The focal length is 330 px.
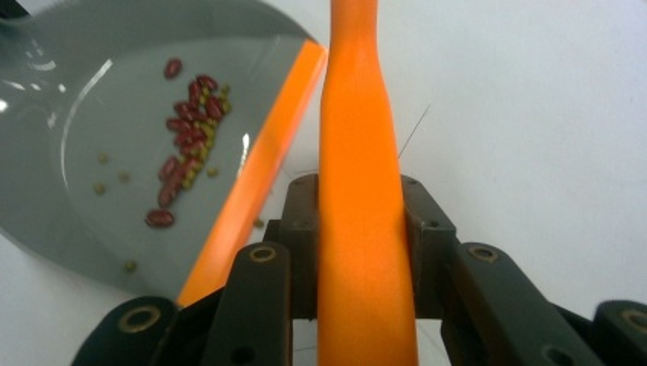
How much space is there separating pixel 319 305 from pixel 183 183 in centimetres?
12.7

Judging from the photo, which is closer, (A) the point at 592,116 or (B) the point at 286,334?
(B) the point at 286,334

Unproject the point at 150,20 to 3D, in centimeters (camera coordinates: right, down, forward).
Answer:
(-11.2, -10.5, 21.3)

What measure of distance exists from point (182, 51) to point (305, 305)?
0.203m

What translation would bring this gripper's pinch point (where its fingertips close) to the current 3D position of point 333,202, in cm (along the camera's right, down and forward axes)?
(-0.6, -0.1, -2.5)

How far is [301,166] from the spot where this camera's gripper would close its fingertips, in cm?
7.6

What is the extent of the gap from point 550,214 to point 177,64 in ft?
0.771

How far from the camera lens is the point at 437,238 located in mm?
76

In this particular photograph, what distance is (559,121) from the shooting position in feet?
0.657

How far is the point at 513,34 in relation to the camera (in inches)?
9.10

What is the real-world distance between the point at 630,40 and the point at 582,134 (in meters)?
0.099

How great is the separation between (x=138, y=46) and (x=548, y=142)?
0.264 metres

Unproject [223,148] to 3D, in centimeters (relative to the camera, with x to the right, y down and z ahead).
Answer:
(-5.6, -1.9, 18.8)

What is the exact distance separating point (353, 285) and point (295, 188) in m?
0.038

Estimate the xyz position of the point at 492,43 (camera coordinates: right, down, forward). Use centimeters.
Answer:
(11.6, -9.6, 22.7)

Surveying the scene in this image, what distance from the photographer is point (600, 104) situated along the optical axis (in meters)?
0.206

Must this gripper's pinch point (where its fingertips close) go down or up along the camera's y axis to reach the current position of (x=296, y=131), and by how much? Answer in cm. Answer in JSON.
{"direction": "up", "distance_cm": 3.6}

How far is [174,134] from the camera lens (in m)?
0.191

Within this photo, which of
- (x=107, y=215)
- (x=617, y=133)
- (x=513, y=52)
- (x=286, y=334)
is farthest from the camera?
(x=513, y=52)

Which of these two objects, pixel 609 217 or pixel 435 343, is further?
pixel 609 217

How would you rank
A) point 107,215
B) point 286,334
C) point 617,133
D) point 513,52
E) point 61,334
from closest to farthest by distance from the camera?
point 286,334, point 61,334, point 107,215, point 617,133, point 513,52

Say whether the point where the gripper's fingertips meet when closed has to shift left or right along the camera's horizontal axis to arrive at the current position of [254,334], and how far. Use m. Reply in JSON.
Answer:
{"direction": "left", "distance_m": 0.019}

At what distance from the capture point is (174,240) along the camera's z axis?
0.164 m

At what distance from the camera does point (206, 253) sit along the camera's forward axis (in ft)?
0.502

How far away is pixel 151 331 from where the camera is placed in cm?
5.4

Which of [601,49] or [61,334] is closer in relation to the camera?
[61,334]

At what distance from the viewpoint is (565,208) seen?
176mm
